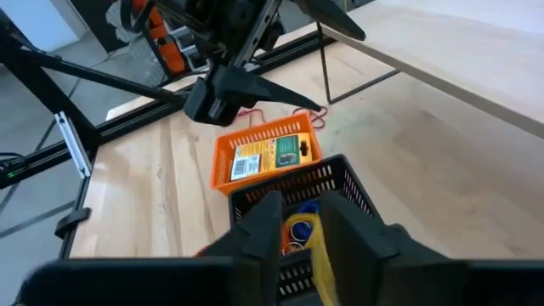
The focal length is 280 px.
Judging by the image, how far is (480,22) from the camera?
30.8 cm

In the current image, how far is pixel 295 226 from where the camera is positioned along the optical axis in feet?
1.13

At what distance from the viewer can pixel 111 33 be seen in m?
3.19

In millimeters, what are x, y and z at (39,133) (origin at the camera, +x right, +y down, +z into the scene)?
(-2269, -218, 2634)

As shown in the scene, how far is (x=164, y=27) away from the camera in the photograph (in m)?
2.34

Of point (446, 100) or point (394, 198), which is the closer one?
point (394, 198)

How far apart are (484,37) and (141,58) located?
2816mm

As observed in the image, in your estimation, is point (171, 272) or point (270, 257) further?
point (270, 257)

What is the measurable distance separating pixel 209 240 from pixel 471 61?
0.37m

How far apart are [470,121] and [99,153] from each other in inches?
29.05

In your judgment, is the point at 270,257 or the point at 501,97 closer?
the point at 270,257

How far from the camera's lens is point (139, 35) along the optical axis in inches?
95.05

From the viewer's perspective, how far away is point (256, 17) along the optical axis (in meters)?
0.22

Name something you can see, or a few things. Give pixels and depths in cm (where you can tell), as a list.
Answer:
- yellow rubber band [321, 254]
- yellow-and-green crayon box [268, 157]: 39.5 cm

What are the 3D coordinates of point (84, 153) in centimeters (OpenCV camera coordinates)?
(-41.4, -0.4, 59.6)

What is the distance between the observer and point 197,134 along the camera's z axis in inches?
22.83

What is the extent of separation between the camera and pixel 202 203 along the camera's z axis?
0.43 metres

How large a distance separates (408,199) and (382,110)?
7.46 inches
